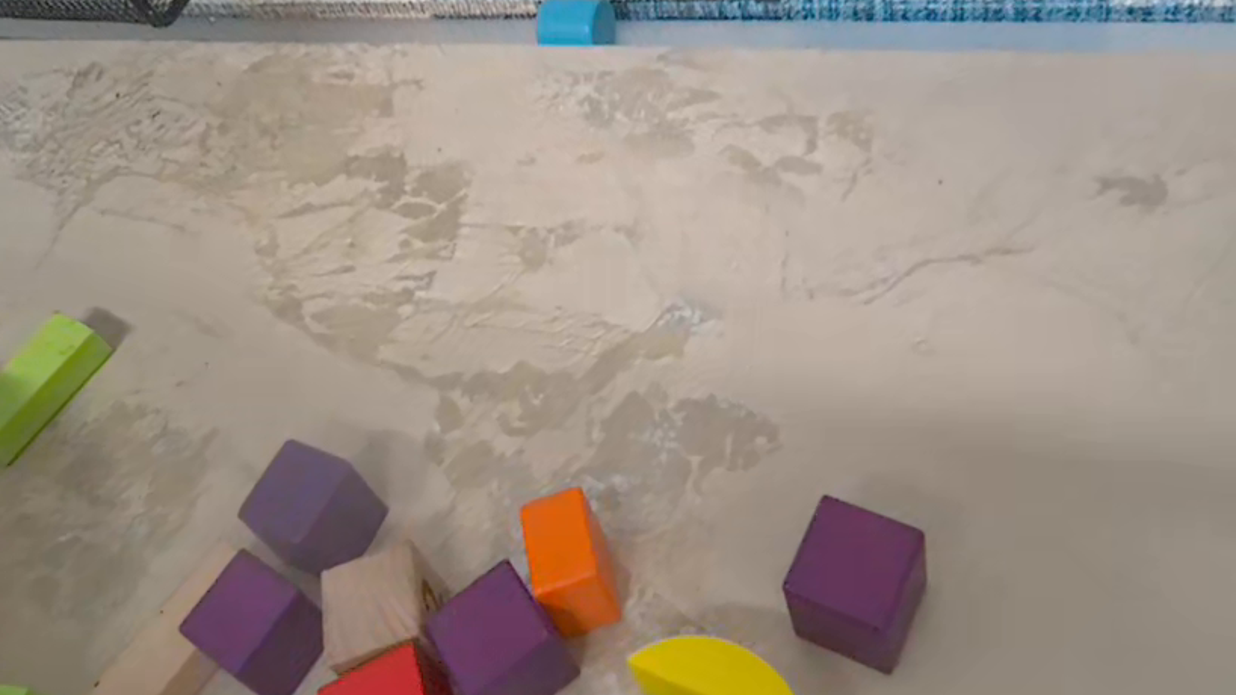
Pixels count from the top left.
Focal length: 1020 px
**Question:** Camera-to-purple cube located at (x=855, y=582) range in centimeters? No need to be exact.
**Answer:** The distance from the camera to the purple cube located at (x=855, y=582) is 27 cm.

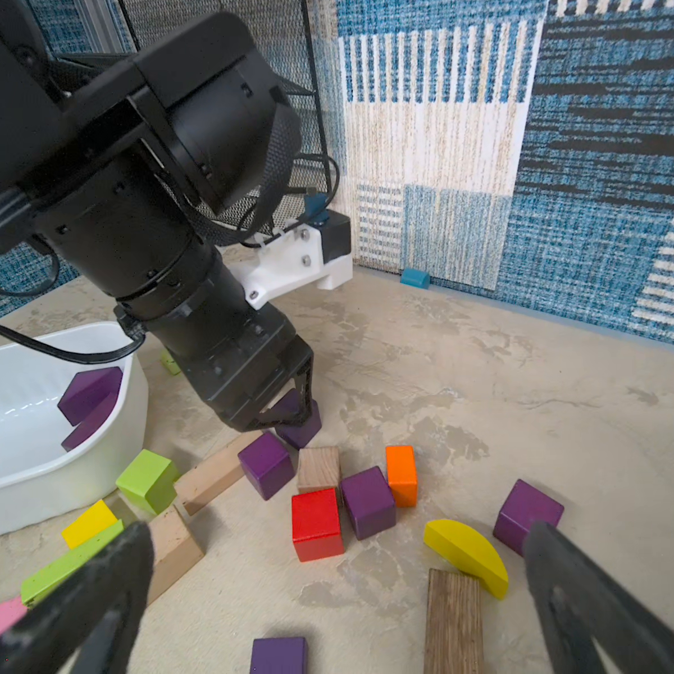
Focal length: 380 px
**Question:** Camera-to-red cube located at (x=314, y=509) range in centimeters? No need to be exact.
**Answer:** The distance from the camera to the red cube located at (x=314, y=509) is 25 cm.

